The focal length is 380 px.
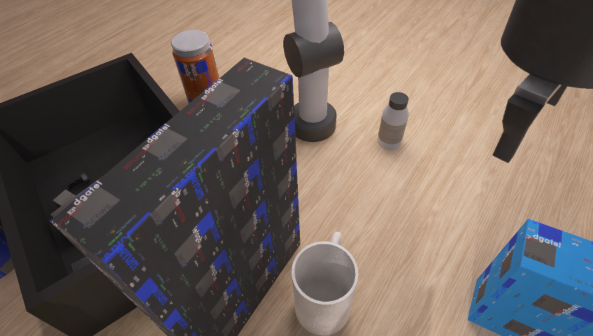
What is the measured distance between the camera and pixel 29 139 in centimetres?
65.2

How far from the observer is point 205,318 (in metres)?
0.375

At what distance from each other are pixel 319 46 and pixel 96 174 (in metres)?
0.436

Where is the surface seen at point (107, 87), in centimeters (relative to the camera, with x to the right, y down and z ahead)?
(-34.1, -14.4, 67.9)

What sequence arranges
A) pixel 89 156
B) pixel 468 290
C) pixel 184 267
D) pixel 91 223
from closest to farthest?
pixel 91 223, pixel 184 267, pixel 468 290, pixel 89 156

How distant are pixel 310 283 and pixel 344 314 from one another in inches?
3.30

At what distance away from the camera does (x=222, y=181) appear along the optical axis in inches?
11.65

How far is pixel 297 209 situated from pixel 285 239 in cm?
4.4

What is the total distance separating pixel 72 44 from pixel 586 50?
1033 millimetres

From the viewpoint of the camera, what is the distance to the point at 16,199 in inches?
20.11

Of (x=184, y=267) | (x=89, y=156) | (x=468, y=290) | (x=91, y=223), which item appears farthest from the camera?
(x=89, y=156)

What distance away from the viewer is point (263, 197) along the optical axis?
375mm

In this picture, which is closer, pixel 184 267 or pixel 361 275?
pixel 184 267

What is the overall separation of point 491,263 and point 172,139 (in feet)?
1.348

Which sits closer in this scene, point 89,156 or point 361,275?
point 361,275

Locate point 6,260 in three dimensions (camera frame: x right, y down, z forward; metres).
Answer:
(-0.407, 0.130, 0.530)

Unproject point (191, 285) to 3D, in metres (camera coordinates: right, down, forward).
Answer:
(-0.089, 0.101, 0.322)

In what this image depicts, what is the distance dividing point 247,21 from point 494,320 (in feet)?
2.752

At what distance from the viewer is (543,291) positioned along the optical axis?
37.2 cm

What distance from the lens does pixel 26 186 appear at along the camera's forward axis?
594 millimetres

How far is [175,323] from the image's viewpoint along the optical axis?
1.064 feet

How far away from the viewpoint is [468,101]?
74.9cm

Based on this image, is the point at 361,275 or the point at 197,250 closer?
the point at 197,250
